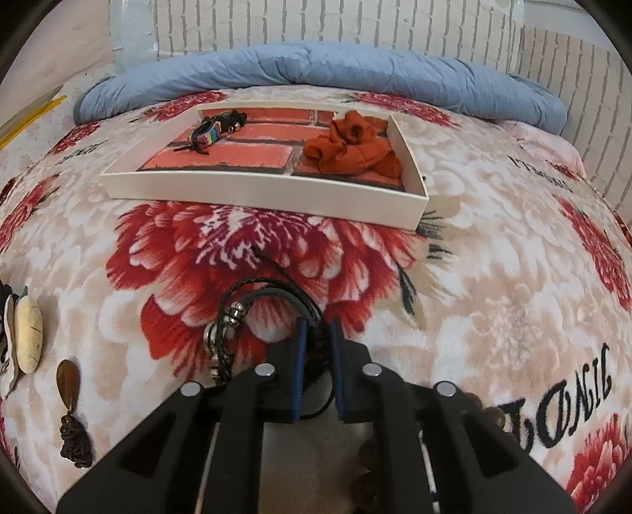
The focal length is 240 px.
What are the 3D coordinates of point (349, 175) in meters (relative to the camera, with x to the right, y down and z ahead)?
(0.033, -0.085, 0.235)

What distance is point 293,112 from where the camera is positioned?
33.5cm

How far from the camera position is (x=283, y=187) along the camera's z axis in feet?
0.571

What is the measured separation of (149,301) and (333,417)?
132mm

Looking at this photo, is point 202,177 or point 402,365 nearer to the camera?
point 402,365

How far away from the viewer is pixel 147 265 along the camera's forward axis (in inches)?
5.88

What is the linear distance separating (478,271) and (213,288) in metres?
0.197

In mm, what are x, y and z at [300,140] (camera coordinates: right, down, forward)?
(-22, -154, 289)

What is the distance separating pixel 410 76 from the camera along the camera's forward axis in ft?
1.705

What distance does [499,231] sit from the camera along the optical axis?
0.195 metres

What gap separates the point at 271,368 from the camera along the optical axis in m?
0.073

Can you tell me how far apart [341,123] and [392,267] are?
166mm

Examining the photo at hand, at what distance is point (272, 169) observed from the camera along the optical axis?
0.775 ft

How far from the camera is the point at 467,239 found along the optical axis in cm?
18.6

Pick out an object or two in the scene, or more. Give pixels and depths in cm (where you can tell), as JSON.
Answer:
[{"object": "black braided leather bracelet", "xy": [273, 301]}, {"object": "orange scrunchie", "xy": [352, 146], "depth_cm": 21.6}, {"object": "brown drop earring", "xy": [69, 392]}, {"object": "multicoloured bracelet", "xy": [209, 133]}, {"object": "blue quilt", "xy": [316, 67], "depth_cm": 53.0}]

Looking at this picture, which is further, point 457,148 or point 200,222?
point 457,148

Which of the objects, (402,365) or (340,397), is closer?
(340,397)
